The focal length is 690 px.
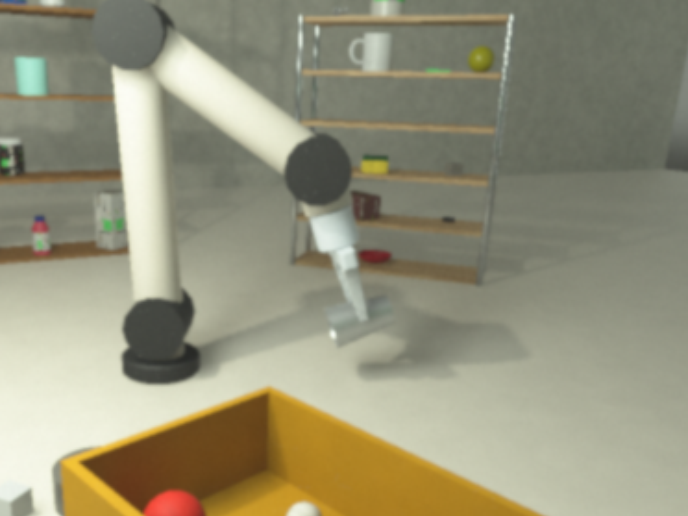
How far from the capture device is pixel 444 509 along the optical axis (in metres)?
0.723

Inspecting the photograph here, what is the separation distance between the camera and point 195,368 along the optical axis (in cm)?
120.1

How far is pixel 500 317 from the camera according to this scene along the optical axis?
1.653m

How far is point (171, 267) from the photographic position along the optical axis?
1154mm

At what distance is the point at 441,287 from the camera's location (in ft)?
6.155

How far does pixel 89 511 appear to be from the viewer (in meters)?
0.654
